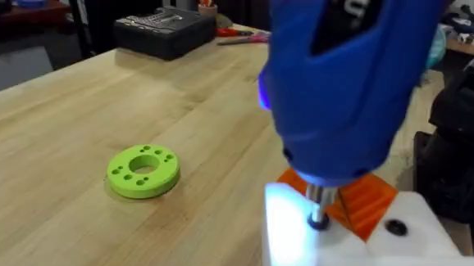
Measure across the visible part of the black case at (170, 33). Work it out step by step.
Physical span ≈ 23.7 cm
Endpoints: (114, 22), (209, 41)
Span in the image = √((209 − 114)² + (41 − 22)²) = 97 px
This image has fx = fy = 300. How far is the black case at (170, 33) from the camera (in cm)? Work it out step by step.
Distance = focal length × physical span ÷ span in the image = 300 × 23.7 ÷ 97 = 73.3 cm
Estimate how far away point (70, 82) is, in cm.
58.3
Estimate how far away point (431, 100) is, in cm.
67.7
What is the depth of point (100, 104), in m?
0.529
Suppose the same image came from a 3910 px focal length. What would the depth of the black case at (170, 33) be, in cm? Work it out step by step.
Distance = focal length × physical span ÷ span in the image = 3910 × 23.7 ÷ 97 = 955.3 cm
